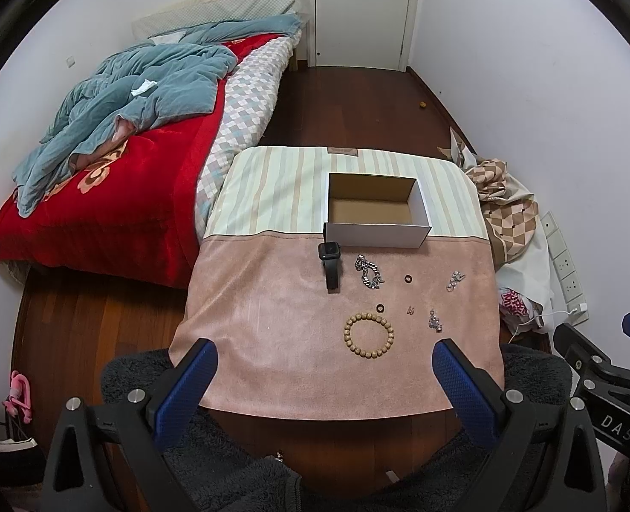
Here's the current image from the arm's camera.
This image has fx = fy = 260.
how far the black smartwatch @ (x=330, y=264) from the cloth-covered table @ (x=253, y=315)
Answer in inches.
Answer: ~5.8 in
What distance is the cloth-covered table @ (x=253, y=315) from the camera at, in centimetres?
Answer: ~40.7 cm
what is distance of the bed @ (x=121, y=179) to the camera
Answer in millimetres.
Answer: ~518 mm
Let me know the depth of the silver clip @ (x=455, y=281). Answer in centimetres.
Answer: ~43.1 cm
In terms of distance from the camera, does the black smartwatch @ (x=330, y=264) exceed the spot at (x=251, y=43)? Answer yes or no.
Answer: no
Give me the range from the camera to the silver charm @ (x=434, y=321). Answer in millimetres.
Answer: ~396 mm
